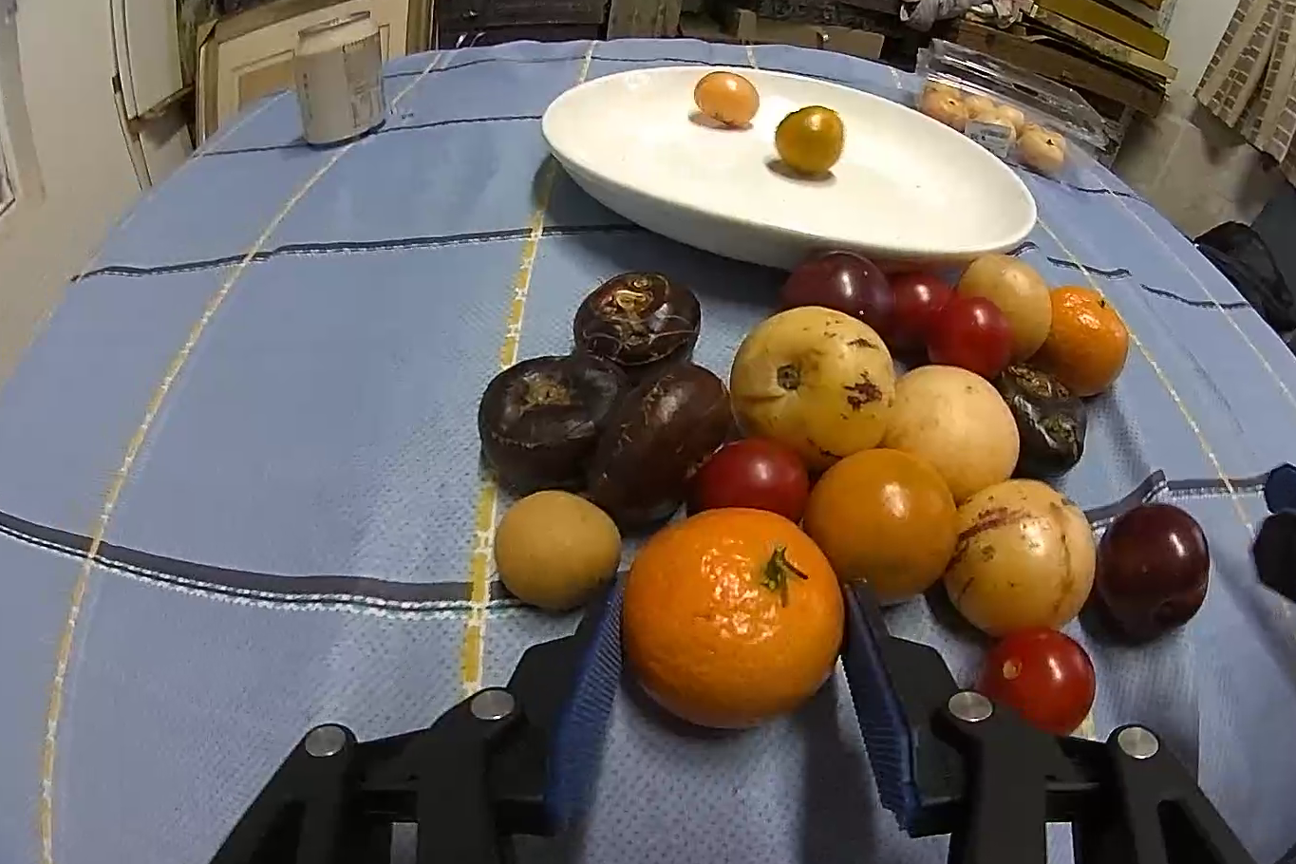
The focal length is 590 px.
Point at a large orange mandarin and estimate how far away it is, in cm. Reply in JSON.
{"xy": [732, 634], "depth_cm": 9.8}
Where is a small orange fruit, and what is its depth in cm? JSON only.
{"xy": [725, 98], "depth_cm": 31.3}
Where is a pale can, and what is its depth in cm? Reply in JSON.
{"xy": [341, 81], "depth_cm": 26.3}
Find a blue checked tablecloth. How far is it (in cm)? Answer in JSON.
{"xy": [256, 387], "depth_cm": 15.9}
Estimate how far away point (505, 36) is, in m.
1.007
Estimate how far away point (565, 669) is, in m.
0.088
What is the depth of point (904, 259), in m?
0.196
